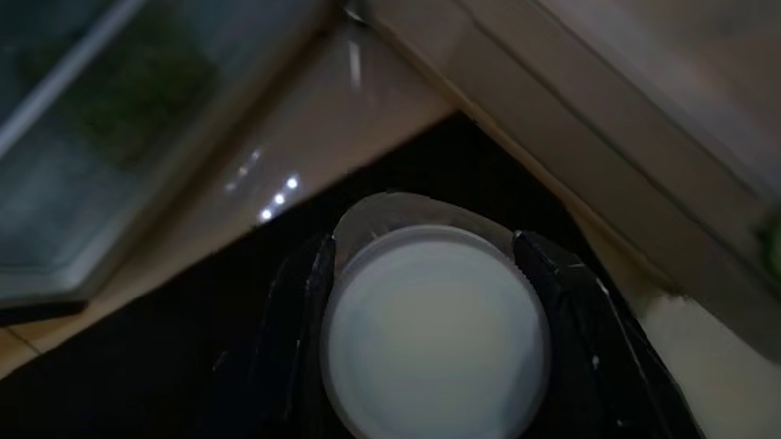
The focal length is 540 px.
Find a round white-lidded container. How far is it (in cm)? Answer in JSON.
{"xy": [433, 346], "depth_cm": 8.0}
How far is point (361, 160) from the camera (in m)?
0.655
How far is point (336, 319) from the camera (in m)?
0.081
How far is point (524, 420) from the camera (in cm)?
7.7
